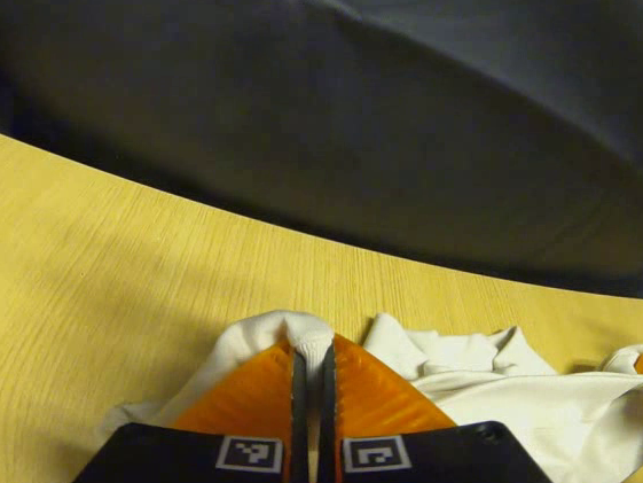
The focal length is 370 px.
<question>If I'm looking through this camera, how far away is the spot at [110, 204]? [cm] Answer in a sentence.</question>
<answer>The camera is 24.3cm from the spot at [110, 204].</answer>
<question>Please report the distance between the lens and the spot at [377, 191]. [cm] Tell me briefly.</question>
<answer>Maybe 26.8cm.</answer>
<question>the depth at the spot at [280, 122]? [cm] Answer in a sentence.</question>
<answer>It's about 22.3cm away.</answer>
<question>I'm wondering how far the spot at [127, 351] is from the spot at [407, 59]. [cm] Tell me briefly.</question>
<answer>Looks like 26.7cm.</answer>
